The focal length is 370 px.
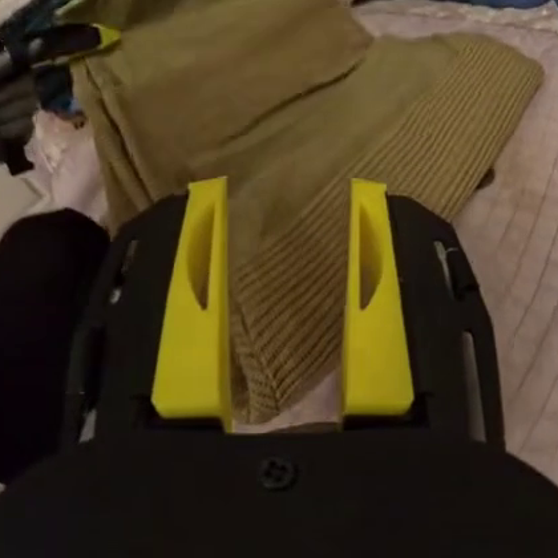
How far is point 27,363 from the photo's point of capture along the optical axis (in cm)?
34.9

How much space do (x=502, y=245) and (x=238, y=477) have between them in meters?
0.317

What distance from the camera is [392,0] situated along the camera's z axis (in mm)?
688

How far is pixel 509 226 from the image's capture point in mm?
298

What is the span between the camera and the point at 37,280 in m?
0.389

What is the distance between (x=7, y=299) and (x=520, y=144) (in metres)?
0.611

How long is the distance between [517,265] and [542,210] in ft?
0.224

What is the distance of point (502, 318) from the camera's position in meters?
0.262

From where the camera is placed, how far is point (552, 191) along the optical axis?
0.970 ft

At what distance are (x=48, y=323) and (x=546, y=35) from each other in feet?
2.762

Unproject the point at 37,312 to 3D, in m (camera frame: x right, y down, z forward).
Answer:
(-0.264, 0.050, 0.371)

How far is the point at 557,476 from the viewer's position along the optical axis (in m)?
0.196

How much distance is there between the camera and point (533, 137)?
13.14 inches

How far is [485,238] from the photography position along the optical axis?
0.302 m

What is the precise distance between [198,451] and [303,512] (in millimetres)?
18

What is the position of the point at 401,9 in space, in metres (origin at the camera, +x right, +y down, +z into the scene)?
(0.271, -0.579, 0.643)

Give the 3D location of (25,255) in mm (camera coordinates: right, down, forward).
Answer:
(-315, -13, 410)

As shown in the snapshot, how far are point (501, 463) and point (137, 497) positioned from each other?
0.056 metres
